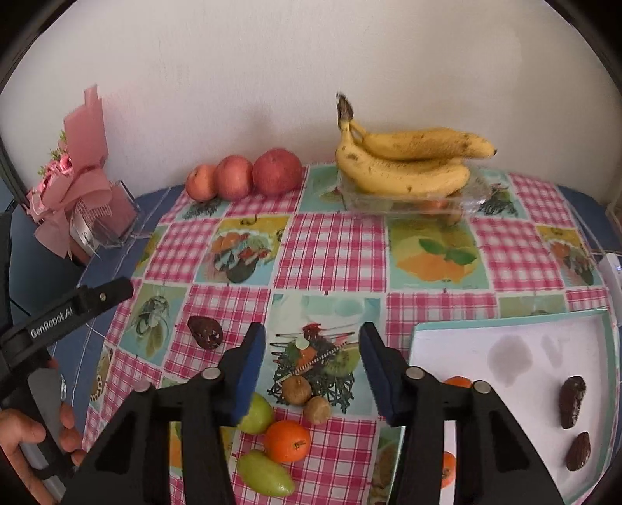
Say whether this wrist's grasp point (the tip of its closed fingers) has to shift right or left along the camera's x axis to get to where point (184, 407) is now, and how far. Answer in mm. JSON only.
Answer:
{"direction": "left", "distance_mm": 40}

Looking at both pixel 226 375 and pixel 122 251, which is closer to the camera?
pixel 226 375

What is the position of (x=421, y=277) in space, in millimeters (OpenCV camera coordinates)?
(117, 11, 231)

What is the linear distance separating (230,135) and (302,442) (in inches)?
18.66

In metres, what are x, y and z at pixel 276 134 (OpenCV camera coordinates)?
(-0.059, -0.233, 0.372)

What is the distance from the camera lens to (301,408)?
0.624 ft

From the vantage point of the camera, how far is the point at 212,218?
37.2 cm

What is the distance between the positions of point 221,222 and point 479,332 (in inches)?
14.85

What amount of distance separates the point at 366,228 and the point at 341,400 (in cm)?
20.1

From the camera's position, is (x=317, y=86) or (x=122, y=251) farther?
(x=122, y=251)

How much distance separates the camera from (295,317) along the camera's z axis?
0.797ft

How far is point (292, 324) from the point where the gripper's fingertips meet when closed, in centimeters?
11.4

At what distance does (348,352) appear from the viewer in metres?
0.21

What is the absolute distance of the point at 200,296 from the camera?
0.28 metres

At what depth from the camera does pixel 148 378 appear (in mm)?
231

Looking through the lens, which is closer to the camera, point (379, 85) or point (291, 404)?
point (291, 404)

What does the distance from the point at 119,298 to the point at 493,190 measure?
485 millimetres

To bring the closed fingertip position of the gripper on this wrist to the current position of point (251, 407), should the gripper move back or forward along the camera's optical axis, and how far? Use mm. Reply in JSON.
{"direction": "forward", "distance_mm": 39}

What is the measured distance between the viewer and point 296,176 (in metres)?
0.35

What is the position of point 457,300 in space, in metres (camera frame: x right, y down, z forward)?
(0.149, 0.034, 0.206)

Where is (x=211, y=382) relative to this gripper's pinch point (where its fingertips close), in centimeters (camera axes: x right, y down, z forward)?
(-3.5, 0.3, -5.9)

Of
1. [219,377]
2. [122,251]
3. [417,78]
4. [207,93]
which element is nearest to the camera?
[219,377]

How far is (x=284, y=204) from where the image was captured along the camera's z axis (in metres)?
0.36

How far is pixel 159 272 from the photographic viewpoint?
1.079 feet

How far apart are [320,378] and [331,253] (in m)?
0.14

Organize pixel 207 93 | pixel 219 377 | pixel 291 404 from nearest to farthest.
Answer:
pixel 219 377 → pixel 291 404 → pixel 207 93

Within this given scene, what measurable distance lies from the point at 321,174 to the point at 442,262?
0.807 ft
